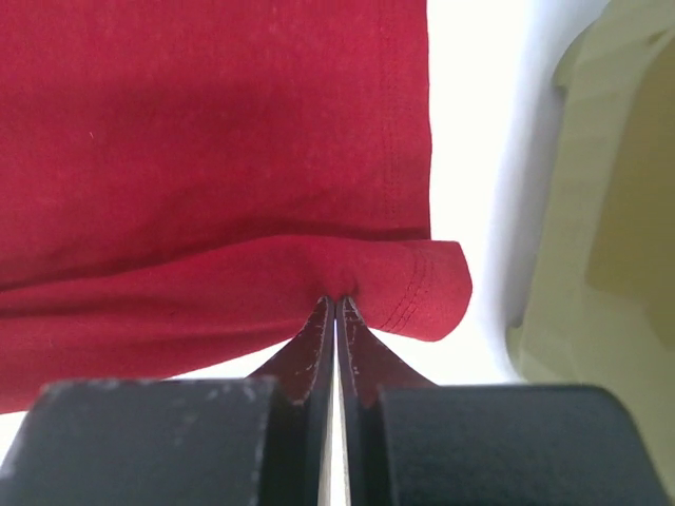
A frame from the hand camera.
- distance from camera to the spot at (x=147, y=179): 7.2 in
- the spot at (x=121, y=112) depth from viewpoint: 7.0 in
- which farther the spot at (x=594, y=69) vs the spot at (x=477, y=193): the spot at (x=477, y=193)
